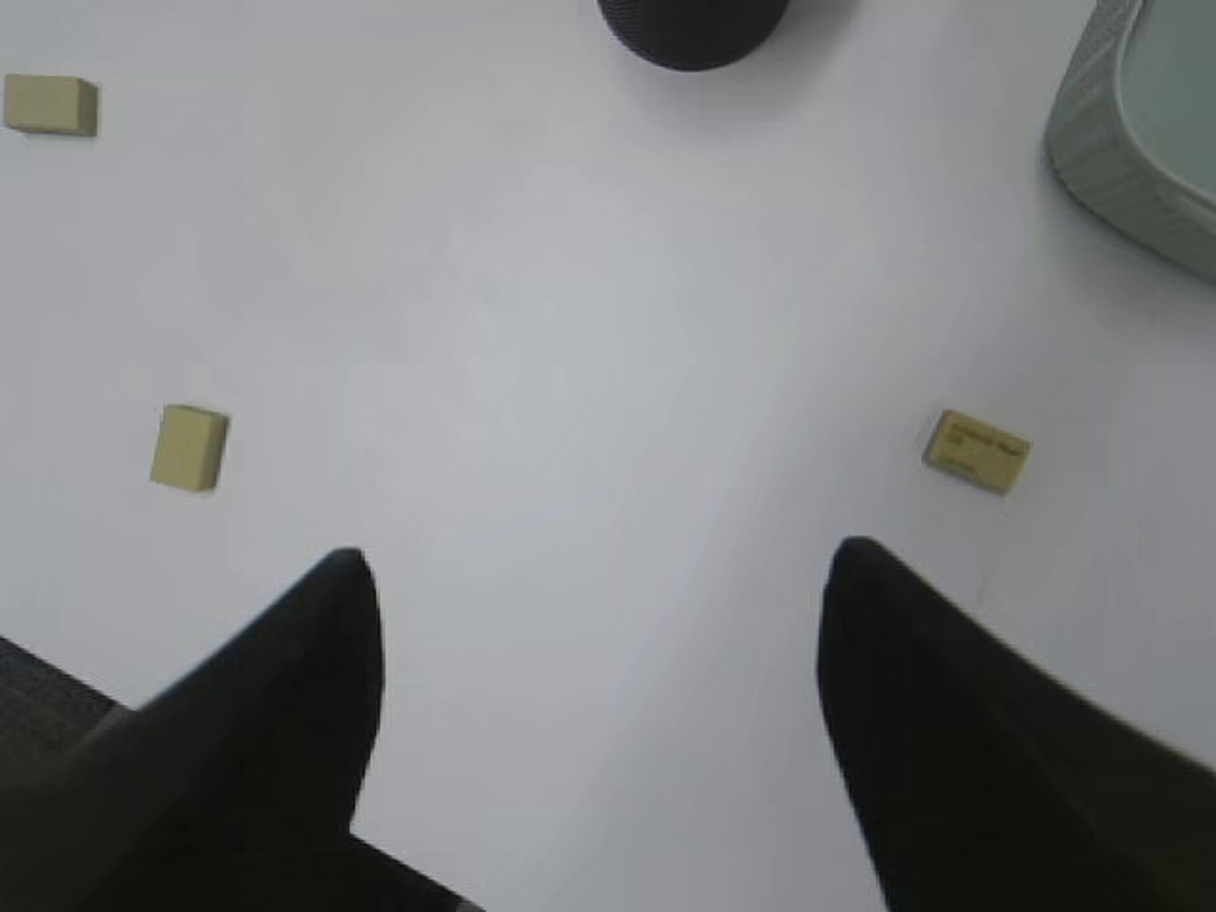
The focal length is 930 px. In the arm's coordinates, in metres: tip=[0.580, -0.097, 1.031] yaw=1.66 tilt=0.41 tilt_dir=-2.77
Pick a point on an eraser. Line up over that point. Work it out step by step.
Eraser: pixel (977, 451)
Going straight down, the gripper lands at: (666, 464)
Offset right in the picture ≈ 0.115 m
Offset up in the picture ≈ 0.006 m
Picture right, in the arm's axes = (cos(yaw), sin(yaw)) = (cos(1.66), sin(1.66)) = (-0.089, 0.996)
Picture up, in the arm's axes = (-sin(yaw), cos(yaw)) = (-0.996, -0.089)
Move = offset right · picture right + offset up · picture up = 0.115 · (-0.089, 0.996) + 0.006 · (-0.996, -0.089) = (-0.016, 0.114) m
New position = tip + move = (0.580, -0.097) + (-0.016, 0.114) = (0.564, 0.017) m
Length of the move = √((-0.016)² + 0.114²) = 0.115 m
Lined up before moving (within 0.02 m)? 0.115 ≥ 0.02, so no
